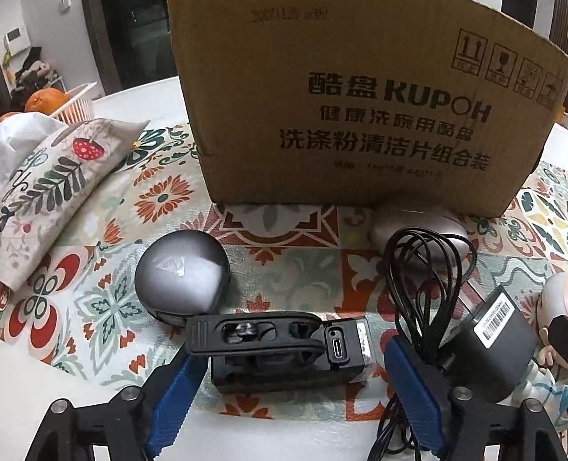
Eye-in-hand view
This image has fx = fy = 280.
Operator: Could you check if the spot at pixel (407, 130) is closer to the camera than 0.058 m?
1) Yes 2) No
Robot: 2
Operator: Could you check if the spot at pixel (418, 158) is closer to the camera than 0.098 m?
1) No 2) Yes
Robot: 1
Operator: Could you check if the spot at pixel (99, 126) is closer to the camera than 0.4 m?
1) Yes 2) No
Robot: 1
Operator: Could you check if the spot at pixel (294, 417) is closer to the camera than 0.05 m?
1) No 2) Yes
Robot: 1
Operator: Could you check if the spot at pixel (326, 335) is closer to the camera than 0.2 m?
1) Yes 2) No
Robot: 1
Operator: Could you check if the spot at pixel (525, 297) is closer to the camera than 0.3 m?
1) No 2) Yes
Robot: 2
